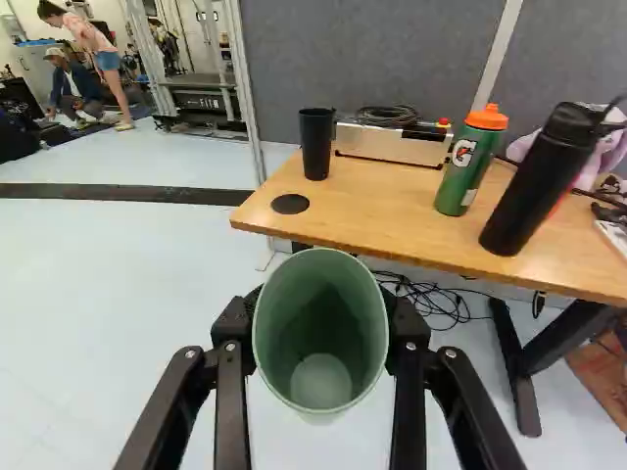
Give the range difference of the spot at pixel (102,131) relative to the wooden table seen at (392,211). The gap is 2.873 m.
Taking the green cup seen at (321,322) as the reference, how far behind it is the spot at pixel (212,412) in depth? Roughly 0.612 m.
In this image, which is closer: the spot at pixel (222,424) or the spot at pixel (332,352)? the spot at pixel (222,424)
How far away from the viewer does the spot at pixel (368,453) sit? I'd say 0.723 m.
I'd like to know which is nearer the camera: the spot at pixel (107,271) or the spot at pixel (97,221). The spot at pixel (107,271) is nearer the lens.
Say how far the green cup seen at (321,322) is from the spot at pixel (97,221). About 2.215 m, straight-line.
